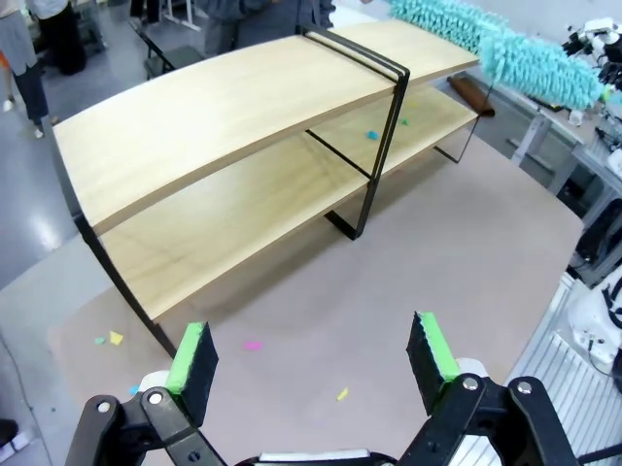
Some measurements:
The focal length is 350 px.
- how much deeper in the frame is the spot at pixel (182, 270) than the spot at pixel (268, 94)
- 0.062 m
- closer to camera: the spot at pixel (164, 238) or the spot at pixel (22, 327)?
- The spot at pixel (164, 238)
- I want to know how far the spot at pixel (452, 123) is from the camera.
- 0.710 m
- I need to know: is the spot at pixel (80, 249) nearer the camera than the spot at pixel (25, 382) is?
- No
